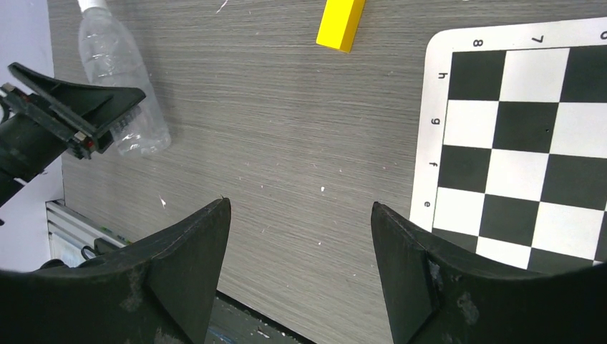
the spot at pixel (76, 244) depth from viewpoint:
63.3 centimetres
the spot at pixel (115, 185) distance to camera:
53.2 centimetres
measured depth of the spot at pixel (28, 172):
32.2 centimetres
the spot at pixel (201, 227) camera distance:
11.0 centimetres
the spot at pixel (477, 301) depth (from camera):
5.7 centimetres
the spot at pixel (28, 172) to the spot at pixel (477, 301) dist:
41.9 centimetres
